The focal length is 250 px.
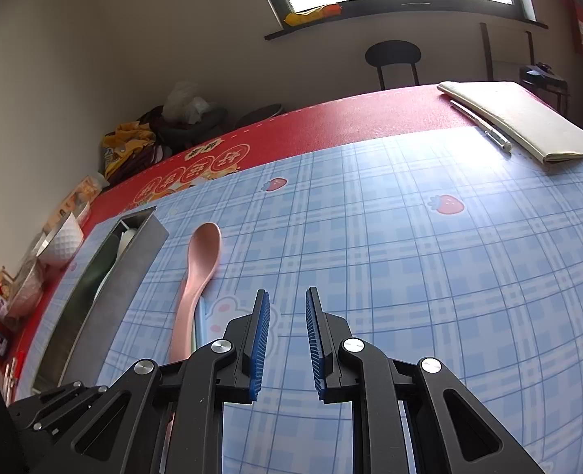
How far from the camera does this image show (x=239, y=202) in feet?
0.921

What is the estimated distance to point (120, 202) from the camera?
50.5 cm

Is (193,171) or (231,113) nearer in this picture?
(193,171)

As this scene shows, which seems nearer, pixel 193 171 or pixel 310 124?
pixel 310 124

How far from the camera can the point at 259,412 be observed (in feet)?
0.389

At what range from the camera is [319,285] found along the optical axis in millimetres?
168

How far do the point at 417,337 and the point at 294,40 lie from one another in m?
1.175

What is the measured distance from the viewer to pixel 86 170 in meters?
0.777

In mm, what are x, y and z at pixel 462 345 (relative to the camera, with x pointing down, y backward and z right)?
(58, -105, 93)

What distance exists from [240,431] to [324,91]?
1204mm

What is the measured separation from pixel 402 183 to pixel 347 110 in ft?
0.752

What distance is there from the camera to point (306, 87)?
1012 millimetres

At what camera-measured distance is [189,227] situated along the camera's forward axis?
28.6 centimetres

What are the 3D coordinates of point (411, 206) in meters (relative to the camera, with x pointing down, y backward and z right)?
(-0.024, -0.186, 0.096)

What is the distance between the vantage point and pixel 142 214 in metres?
0.279

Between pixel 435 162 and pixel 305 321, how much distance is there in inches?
7.64

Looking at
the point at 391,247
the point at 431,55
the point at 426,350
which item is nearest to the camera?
the point at 426,350

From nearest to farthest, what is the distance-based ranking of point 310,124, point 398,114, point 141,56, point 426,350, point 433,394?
point 433,394
point 426,350
point 398,114
point 310,124
point 141,56

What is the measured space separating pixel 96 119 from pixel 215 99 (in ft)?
1.980

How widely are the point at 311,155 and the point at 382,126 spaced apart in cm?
10.8

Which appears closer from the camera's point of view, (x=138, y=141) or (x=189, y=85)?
(x=138, y=141)

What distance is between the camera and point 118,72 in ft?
2.916

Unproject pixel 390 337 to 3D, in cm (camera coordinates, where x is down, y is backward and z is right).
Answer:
(5.6, -12.6, 5.6)
